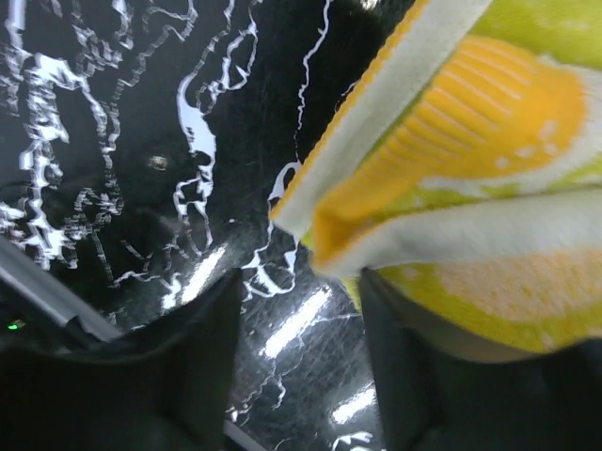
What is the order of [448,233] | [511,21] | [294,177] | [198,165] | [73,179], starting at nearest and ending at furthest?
[511,21]
[448,233]
[294,177]
[198,165]
[73,179]

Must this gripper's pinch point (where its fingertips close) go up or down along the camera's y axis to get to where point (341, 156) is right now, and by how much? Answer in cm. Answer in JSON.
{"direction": "up", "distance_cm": 4.5}

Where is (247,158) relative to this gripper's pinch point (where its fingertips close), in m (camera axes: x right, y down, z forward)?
(-0.023, -0.050, 0.008)

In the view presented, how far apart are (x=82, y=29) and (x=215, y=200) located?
9.3 centimetres

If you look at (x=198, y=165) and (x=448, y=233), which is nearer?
(x=448, y=233)

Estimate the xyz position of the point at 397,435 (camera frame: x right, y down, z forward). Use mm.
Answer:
(24, 53, 94)

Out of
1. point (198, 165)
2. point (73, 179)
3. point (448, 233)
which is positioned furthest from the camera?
point (73, 179)

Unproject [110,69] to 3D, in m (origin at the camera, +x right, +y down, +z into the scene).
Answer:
(-0.087, -0.072, 0.163)

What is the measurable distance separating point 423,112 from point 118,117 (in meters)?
0.141

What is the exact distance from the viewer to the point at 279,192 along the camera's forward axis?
0.159 metres

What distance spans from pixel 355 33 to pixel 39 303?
29.9 cm

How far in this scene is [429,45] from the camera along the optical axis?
105mm

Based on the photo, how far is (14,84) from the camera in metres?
0.189

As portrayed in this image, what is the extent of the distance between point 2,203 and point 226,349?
224 mm

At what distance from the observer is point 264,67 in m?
0.137

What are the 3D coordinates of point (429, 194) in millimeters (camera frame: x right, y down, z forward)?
(40, -12, 119)

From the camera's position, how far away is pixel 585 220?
105mm

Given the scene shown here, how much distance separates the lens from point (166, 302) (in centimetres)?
22.6

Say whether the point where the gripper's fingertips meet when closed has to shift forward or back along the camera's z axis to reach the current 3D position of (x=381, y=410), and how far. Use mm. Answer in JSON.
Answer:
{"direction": "back", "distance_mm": 36}

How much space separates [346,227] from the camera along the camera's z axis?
0.137 meters

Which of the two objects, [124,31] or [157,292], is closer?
[124,31]

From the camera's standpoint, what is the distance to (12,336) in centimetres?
27.5

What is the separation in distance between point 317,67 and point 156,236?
12.8cm

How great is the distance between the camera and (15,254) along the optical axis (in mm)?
268

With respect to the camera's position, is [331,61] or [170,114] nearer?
[331,61]

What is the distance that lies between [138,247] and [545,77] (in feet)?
0.668

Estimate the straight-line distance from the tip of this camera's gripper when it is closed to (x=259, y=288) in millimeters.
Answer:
48
